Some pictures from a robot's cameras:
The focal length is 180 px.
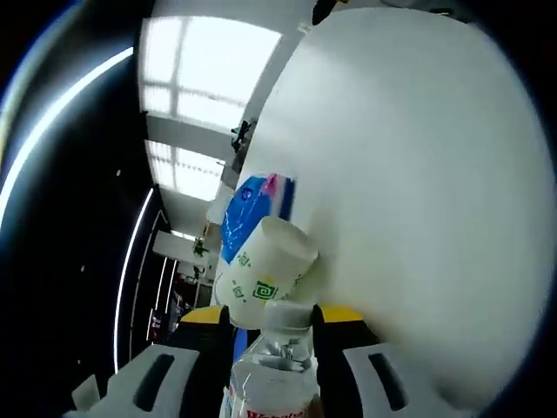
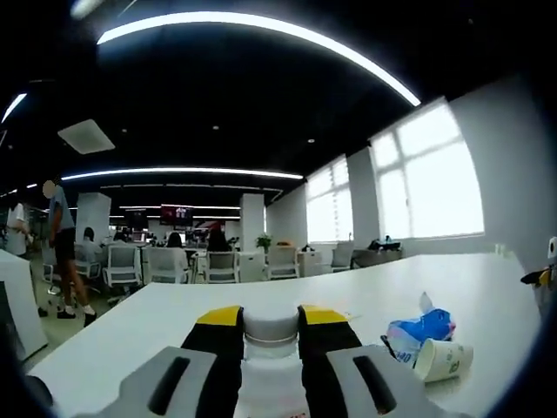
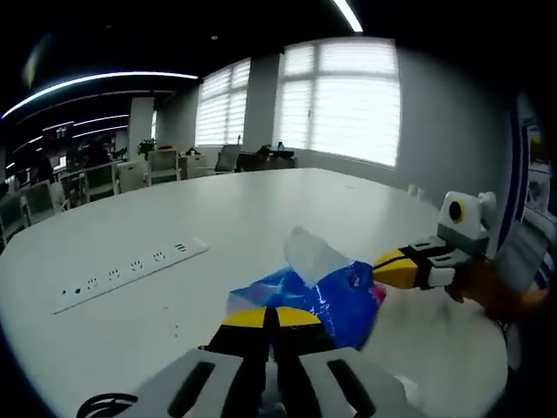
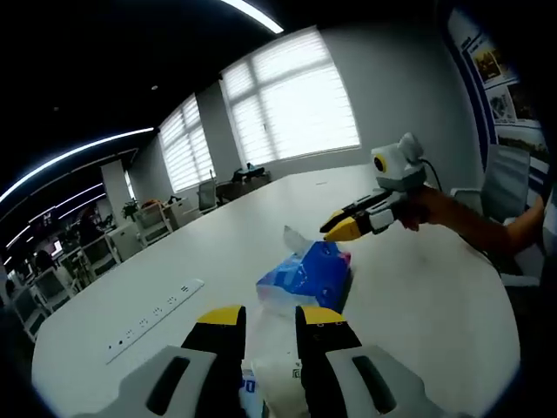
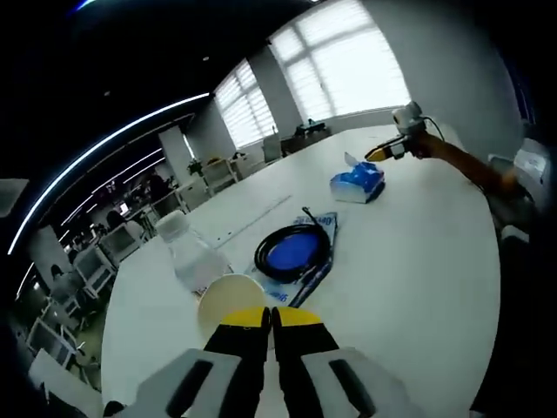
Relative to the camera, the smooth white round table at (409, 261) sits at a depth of 21.4 centimeters.
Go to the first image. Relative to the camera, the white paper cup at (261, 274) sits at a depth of 13.5 centimeters.
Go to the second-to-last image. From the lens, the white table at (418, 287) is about 19.9 centimeters away.
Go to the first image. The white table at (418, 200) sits 7.9 centimeters from the camera.
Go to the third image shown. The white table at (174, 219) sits 39.7 centimeters from the camera.
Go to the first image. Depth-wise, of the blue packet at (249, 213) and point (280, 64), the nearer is the blue packet at (249, 213).
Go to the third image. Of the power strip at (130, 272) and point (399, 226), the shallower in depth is the power strip at (130, 272).
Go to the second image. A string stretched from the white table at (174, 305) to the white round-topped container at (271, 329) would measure 60.5 centimeters.
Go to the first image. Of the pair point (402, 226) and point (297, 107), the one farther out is point (297, 107).
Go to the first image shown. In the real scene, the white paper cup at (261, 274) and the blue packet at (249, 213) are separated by 11.0 centimeters, point to point.
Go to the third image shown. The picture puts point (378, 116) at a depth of 167.8 centimeters.
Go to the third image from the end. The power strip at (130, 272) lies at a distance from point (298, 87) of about 301.3 centimeters.
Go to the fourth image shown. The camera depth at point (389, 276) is 24.7 centimeters.
